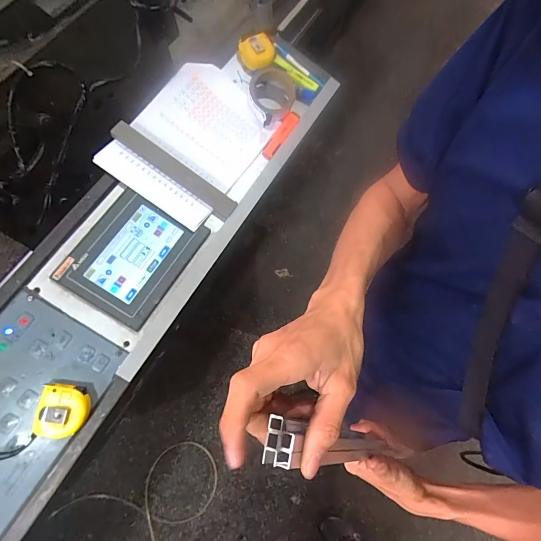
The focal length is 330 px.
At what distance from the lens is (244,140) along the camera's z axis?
0.637 m

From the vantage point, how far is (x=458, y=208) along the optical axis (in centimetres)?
28.3

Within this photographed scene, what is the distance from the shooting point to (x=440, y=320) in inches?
12.45

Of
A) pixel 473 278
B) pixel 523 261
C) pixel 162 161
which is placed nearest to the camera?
pixel 523 261

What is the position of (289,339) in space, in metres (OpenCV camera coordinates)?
(0.013, 0.050, 0.236)

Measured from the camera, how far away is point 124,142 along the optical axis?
574 millimetres

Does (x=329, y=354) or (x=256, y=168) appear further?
(x=256, y=168)

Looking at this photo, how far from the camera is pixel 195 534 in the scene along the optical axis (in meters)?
1.199

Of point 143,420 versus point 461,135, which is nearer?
point 461,135

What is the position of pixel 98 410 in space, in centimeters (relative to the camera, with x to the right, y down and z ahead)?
(-26.1, 21.2, 49.4)

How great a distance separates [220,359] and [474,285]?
129.9 centimetres

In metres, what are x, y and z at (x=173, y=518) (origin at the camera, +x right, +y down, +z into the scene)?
(-0.364, 0.928, 1.222)

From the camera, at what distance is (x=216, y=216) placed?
1.970 feet

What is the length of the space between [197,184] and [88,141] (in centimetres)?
42.3

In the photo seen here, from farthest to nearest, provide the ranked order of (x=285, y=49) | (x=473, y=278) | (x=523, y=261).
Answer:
1. (x=285, y=49)
2. (x=473, y=278)
3. (x=523, y=261)

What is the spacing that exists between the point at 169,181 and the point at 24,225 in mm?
466

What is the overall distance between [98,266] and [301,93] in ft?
1.720

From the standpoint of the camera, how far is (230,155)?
625 millimetres

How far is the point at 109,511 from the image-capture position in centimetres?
123.5

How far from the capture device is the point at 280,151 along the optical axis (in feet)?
2.125

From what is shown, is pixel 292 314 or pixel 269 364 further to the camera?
pixel 292 314

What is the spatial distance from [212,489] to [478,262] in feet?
4.507
